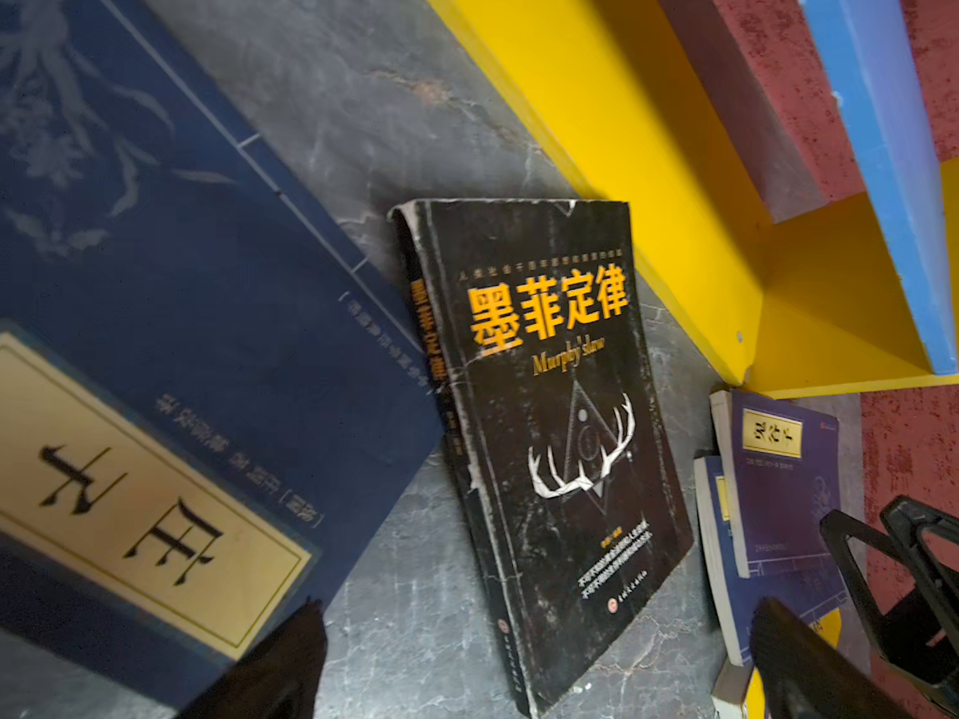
Question: With the picture turned half a revolution, where would the outermost navy book at (776, 437) lie relative to the gripper, right or left?
Answer: left

Question: Consider two claims. First: the black book at (520, 272) is farther from the lens than the outermost navy book at (776, 437). Second: the outermost navy book at (776, 437) is farther from the lens than the black book at (520, 272). Which one is wrong, the first claim or the second claim?
Answer: the first claim

Question: If a cursor that belongs on the black book at (520, 272) sat on the outermost navy book at (776, 437) instead, which way would it be off, left or right?
Answer: right

Question: Would the black book at (520, 272) need a longer hook than the outermost navy book at (776, 437) to pull it in to the camera?
Answer: no

